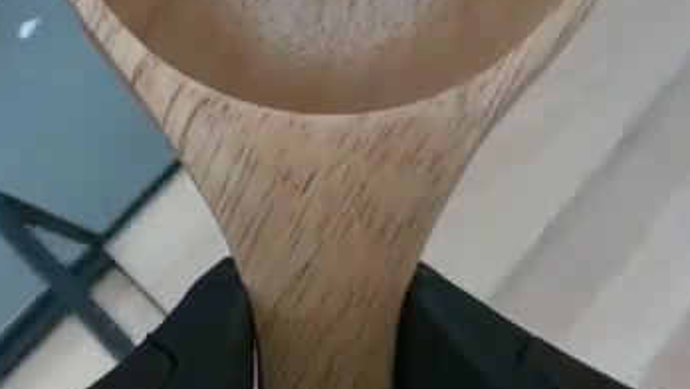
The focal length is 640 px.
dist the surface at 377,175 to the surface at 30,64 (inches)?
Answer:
Around 60.5 in.
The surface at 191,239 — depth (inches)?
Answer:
15.6 in, roughly.
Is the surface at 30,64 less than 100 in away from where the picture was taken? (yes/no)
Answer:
Yes.
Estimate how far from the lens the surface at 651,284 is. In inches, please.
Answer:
About 17.1 in from the camera.
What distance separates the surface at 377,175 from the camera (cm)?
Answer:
Estimated at 9.0 cm.
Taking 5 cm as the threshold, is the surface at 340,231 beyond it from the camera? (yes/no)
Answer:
Yes.
